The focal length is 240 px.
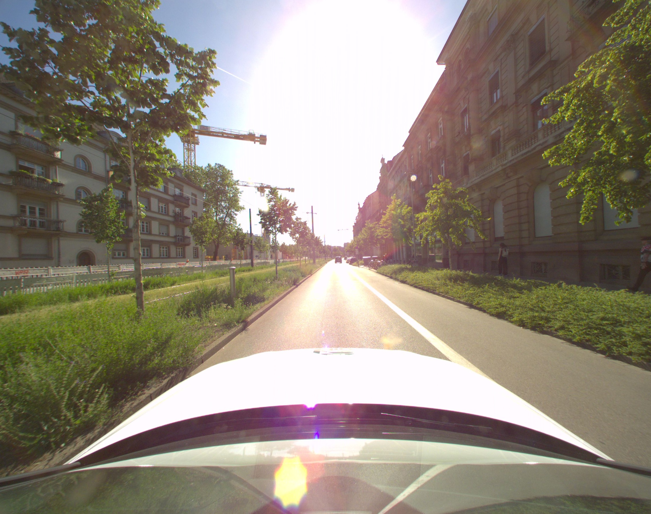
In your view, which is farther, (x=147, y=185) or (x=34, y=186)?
(x=34, y=186)

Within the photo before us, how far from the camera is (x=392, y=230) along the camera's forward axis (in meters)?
24.5

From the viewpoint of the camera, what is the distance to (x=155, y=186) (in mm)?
4546

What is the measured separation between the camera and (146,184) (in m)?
4.23

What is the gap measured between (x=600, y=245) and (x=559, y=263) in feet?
5.84

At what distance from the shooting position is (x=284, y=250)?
63.3 metres

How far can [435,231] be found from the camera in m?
12.9

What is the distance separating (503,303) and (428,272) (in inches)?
314

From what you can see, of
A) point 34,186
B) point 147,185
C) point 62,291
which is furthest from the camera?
point 34,186

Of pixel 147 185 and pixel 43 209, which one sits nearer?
pixel 147 185

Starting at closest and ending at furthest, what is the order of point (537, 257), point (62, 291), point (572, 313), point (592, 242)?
point (572, 313)
point (592, 242)
point (62, 291)
point (537, 257)

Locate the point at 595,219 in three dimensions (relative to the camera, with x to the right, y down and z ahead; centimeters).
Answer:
(1090, -144, 1002)

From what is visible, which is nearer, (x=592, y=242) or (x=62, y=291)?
(x=592, y=242)

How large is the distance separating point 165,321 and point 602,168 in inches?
331

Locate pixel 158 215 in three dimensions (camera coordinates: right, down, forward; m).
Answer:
(-24.40, -5.54, 34.56)

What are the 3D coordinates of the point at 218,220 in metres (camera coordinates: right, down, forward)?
(-22.96, -7.17, 50.33)

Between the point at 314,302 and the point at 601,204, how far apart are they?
12.3 m

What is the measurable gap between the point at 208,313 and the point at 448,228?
12.5 metres

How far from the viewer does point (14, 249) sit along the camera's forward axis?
62.2 feet

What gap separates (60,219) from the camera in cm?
2224

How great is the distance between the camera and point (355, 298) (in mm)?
9361

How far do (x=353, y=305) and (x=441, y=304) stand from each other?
2.90m

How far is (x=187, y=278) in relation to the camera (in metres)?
19.2
